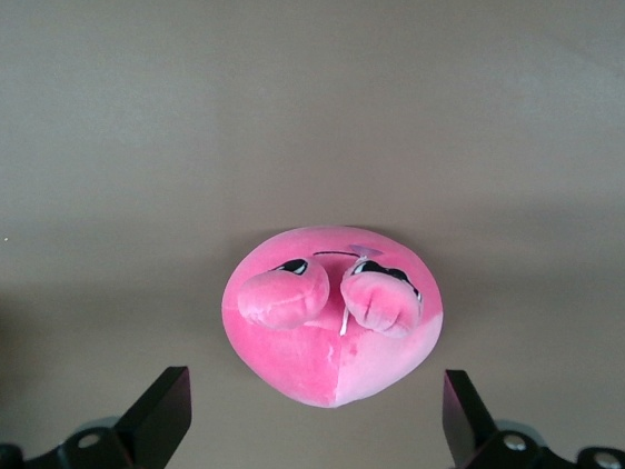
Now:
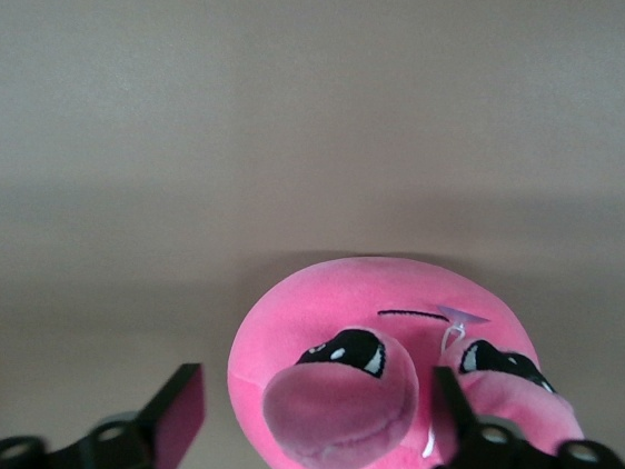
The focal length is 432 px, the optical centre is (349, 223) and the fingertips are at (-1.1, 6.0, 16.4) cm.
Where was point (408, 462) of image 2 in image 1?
[332, 340]
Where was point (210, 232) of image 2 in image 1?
[205, 220]
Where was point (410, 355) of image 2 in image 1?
[327, 272]
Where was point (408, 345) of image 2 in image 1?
[328, 269]
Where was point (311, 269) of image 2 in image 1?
[276, 236]
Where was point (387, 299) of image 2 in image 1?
[320, 246]
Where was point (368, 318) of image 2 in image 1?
[309, 259]
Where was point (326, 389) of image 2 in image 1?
[269, 279]
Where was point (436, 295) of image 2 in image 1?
[353, 241]
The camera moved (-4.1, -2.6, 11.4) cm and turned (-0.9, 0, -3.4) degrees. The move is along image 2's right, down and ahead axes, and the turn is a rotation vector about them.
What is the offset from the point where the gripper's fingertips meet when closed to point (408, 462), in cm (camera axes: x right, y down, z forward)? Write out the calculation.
Same point in image 1: (332, 340)
Lens distortion: small
Corrected for the turn = (332, 340) rotated by (0.9, 0, 3.4) degrees = (325, 332)
Disparity in y = 332 - 462 = -130 px
Pixels from centre = 332 - 223 = 109 px
Depth = (focal length * move down - pixels from centre * move ahead) / disparity = (432 * (-2.6) - 109 * 11.4) / (-130) = (-1123.2 - 1242.6) / (-130) = -2365.8 / (-130) = 18.2 cm
Right of the camera = (x - centre x) * depth / focal length = (408 - 349) * 18.2 / 432 = 2.5 cm
Down from the camera = (y - centre y) * depth / focal length = (462 - 223) * 18.2 / 432 = 10.1 cm
From the fingertips = (right, down, depth) - fingertips = (2.5, 10.1, 18.2) - (-1.1, 6.0, 16.4) = (3.6, 4.1, 1.8) cm
Would the fingertips close on that exact spot? no
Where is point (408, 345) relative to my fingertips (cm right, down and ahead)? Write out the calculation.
Same point in image 1: (328, 269)
Lens distortion: small
Corrected for the turn = (328, 269) rotated by (0.9, 0, 3.4) degrees = (326, 261)
Disparity in y = 261 - 345 = -84 px
Pixels from centre = 261 - 223 = 38 px
Depth = (focal length * move down - pixels from centre * move ahead) / disparity = (432 * (-2.6) - 38 * 11.4) / (-84) = (-1123.2 - 433.2) / (-84) = -1556.4 / (-84) = 18.5 cm
Right of the camera = (x - centre x) * depth / focal length = (408 - 349) * 18.5 / 432 = 2.5 cm
Down from the camera = (y - centre y) * depth / focal length = (345 - 223) * 18.5 / 432 = 5.2 cm
From the fingertips = (right, down, depth) - fingertips = (2.5, 5.2, 18.5) - (-1.1, 6.0, 16.4) = (3.6, -0.8, 2.1) cm
Would the fingertips close on that exact spot? no
